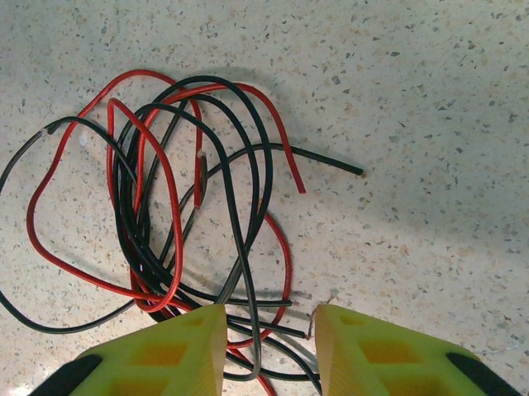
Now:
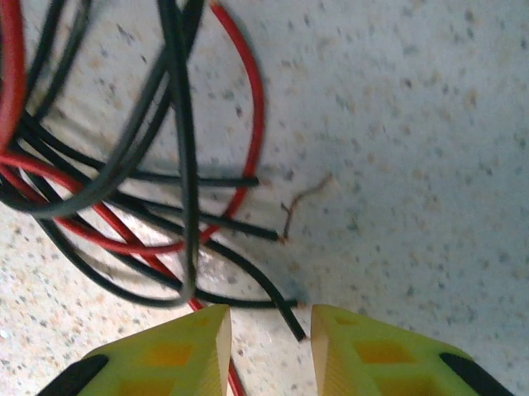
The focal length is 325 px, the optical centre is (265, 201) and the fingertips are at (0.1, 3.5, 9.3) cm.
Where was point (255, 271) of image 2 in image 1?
[295, 355]
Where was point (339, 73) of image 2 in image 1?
[329, 239]
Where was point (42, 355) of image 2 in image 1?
out of view
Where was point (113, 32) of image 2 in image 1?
[207, 222]
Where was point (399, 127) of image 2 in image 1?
[368, 267]
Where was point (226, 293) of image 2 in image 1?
[279, 370]
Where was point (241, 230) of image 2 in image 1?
[284, 331]
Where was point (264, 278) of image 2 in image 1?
[300, 359]
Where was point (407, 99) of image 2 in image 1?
[369, 252]
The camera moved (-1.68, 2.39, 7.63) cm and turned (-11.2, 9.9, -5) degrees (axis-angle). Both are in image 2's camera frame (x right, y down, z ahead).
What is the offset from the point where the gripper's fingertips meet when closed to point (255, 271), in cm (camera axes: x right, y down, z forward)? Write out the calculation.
In image 1: (295, 355)
Lens distortion: small
Without the rotation = (295, 355) rotated by (11.2, -9.9, 5) degrees = (228, 283)
Disparity in x = 228 - 255 = -27 px
Pixels from centre = 228 - 265 = -37 px
Depth = (focal length * move right - pixels from centre * move ahead) / disparity = (325 * (-1.68) - (-37) * 7.63) / (-27) = (-546 - (-282.31)) / (-27) = -263.69 / (-27) = 9.8 cm
Right of the camera = (x - centre x) * depth / focal length = (255 - 265) * 9.8 / 325 = -0.3 cm
Down from the camera = (y - centre y) * depth / focal length = (271 - 201) * 9.8 / 325 = 2.1 cm
Offset = (right, down, depth) - fingertips = (-0.3, 2.1, 9.8) - (0.1, 3.5, 9.3) = (-0.4, -1.4, 0.5) cm
Between the fingers? maybe
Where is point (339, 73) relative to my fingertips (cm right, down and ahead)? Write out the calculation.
In image 1: (329, 239)
Lens distortion: small
Without the rotation = (329, 239) rotated by (11.2, -9.9, 5) degrees = (271, 178)
Disparity in y = 178 - 73 = 105 px
Pixels from centre = 178 - 201 = -23 px
Depth = (focal length * move down - pixels from centre * move ahead) / disparity = (325 * 2.39 - (-23) * 7.63) / 105 = (776.75 - (-175.49)) / 105 = 952.24 / 105 = 9.1 cm
Right of the camera = (x - centre x) * depth / focal length = (339 - 265) * 9.1 / 325 = 2.1 cm
Down from the camera = (y - centre y) * depth / focal length = (73 - 201) * 9.1 / 325 = -3.6 cm
Offset = (right, down, depth) - fingertips = (2.1, -3.6, 9.1) - (0.1, 3.5, 9.3) = (2.0, -7.1, -0.2) cm
Between the fingers? no
